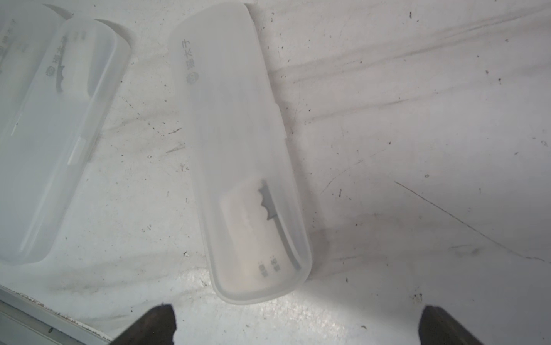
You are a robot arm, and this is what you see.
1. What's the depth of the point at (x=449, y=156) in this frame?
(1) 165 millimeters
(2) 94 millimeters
(1)
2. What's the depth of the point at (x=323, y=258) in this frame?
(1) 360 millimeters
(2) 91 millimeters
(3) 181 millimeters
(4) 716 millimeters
(3)
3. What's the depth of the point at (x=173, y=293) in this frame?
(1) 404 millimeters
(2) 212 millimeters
(2)
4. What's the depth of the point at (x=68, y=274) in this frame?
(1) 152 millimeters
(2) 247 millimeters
(2)
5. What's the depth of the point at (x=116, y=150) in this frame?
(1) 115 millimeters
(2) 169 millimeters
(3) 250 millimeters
(3)
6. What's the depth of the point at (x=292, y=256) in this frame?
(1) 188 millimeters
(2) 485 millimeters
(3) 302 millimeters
(1)
